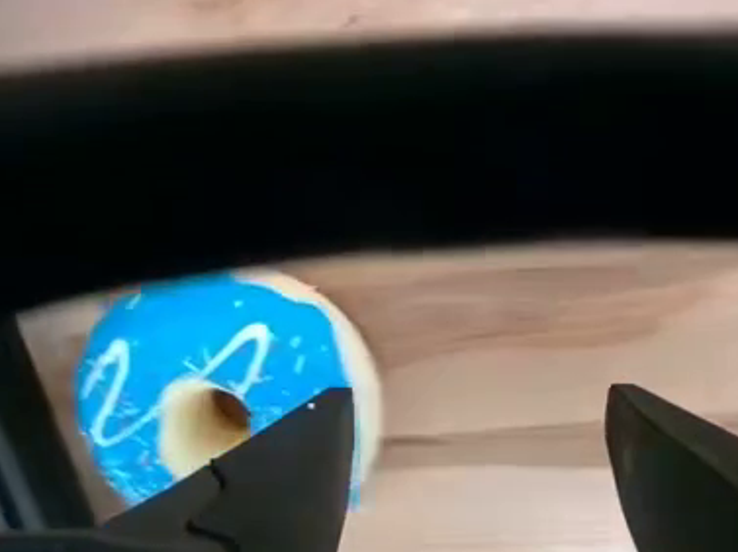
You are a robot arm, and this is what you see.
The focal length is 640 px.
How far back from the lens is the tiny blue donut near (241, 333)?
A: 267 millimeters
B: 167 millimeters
B
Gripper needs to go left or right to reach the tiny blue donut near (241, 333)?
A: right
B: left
B
